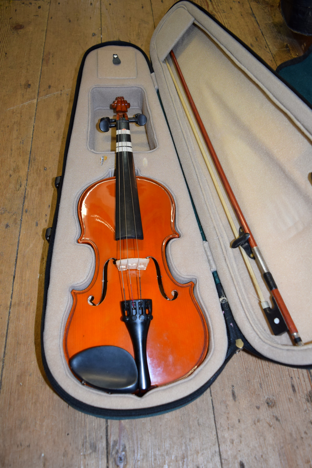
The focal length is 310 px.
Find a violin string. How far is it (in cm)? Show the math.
Pixel: (125, 211)
Opposite edges: (122, 117), (132, 306)
Size in pixels = sqrt((132 - 122)^2 + (306 - 117)^2) = 189 px
Physical size: about 31.7 cm
Distance = focal length * physical size / size in pixels = 310 * 31.7 / 189 = 52.0 cm
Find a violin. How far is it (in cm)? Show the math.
Pixel: (131, 283)
Opposite edges: (121, 98), (138, 393)
Size in pixels = sqrt((138 - 121)^2 + (393 - 98)^2) = 295 px
Physical size: about 44.0 cm
Distance = focal length * physical size / size in pixels = 310 * 44.0 / 295 = 46.2 cm
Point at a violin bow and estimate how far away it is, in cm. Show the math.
Pixel: (244, 228)
Opposite edges: (172, 52), (298, 345)
Size in pixels = sqrt((298 - 172)^2 + (345 - 52)^2) = 319 px
Physical size: about 50.9 cm
Distance = focal length * physical size / size in pixels = 310 * 50.9 / 319 = 49.5 cm
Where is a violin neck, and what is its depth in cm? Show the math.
Pixel: (126, 186)
Opposite edges: (121, 118), (129, 238)
Size in pixels = sqrt((129 - 121)^2 + (238 - 118)^2) = 120 px
Physical size: about 21.1 cm
Distance = focal length * physical size / size in pixels = 310 * 21.1 / 120 = 54.5 cm
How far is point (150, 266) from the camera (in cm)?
49.8
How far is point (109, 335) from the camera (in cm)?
44.2
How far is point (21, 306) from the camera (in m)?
0.598
